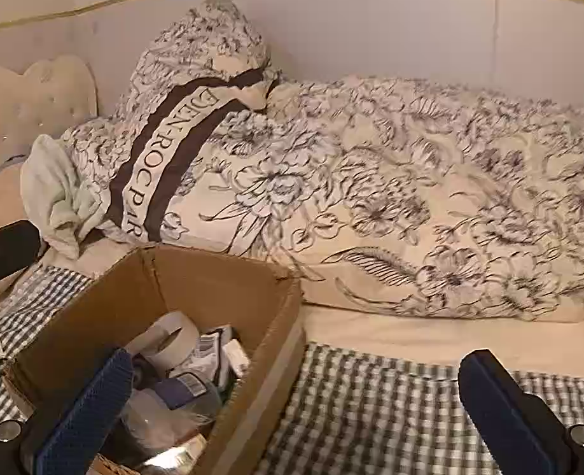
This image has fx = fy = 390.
Is it the box located at (260, 400) or point (294, 101) that's closer to the camera? Format: JSON
=> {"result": "box located at (260, 400)"}
Is it point (111, 34) or point (511, 315) that's closer to the camera? Format: JSON
=> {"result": "point (511, 315)"}
Is it point (486, 464) or point (6, 412) that's closer to the camera? Format: JSON
=> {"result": "point (486, 464)"}
Is it point (396, 233) or point (61, 77) that's closer to the camera? Format: JSON
=> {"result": "point (396, 233)"}
